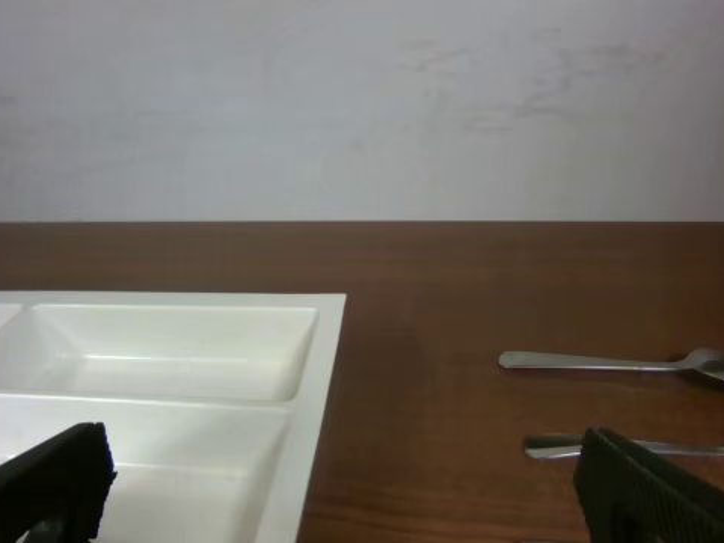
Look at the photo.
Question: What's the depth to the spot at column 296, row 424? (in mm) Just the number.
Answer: 265

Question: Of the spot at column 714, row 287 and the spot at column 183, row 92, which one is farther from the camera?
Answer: spot at column 183, row 92

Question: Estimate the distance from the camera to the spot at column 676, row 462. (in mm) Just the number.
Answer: 294

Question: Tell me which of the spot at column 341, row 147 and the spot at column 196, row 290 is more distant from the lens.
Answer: spot at column 341, row 147

